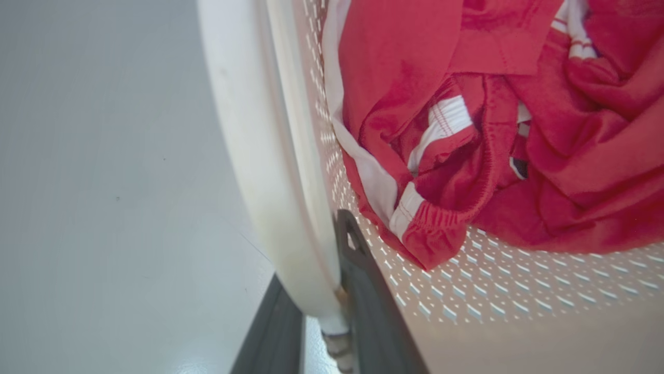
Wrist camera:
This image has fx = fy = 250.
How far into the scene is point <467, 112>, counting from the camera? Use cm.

13.5 centimetres or so.

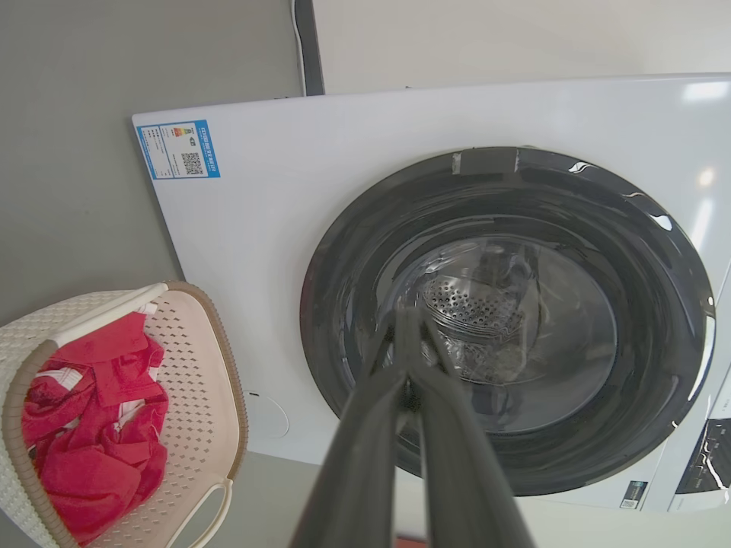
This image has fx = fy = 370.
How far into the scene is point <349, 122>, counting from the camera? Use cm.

40.1 centimetres or so.

